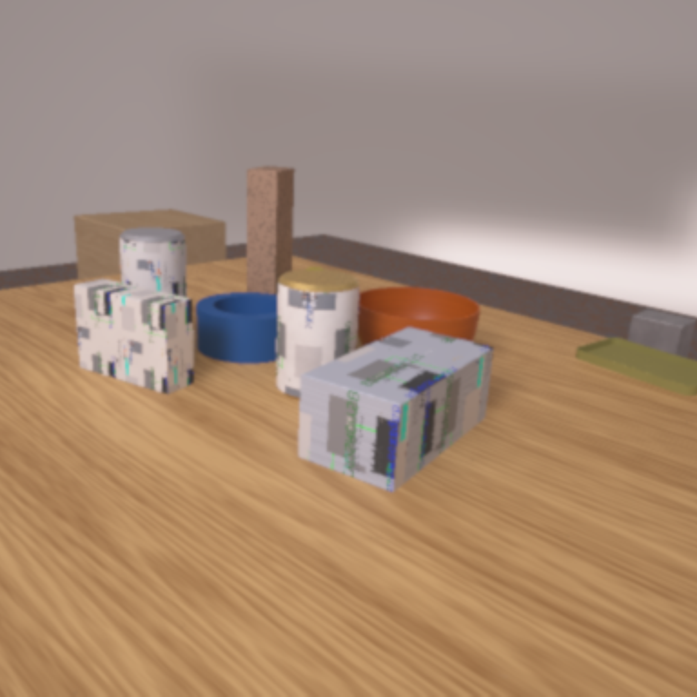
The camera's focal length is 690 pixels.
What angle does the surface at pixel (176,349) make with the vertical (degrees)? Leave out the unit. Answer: 0
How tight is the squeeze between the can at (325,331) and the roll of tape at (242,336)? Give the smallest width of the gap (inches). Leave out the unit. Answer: 1.8
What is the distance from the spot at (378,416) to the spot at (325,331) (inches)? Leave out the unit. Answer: 5.9
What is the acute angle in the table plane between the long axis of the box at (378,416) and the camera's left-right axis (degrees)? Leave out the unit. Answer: 56
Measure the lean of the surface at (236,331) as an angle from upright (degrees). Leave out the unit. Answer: 0
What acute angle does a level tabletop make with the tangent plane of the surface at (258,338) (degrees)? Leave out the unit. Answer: 90
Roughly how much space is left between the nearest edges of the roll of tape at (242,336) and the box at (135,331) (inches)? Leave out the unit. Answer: 2.5
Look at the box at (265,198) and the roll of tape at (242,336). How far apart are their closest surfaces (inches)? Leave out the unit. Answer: 3.5
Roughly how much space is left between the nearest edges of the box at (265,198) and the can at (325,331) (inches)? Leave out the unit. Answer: 9.1
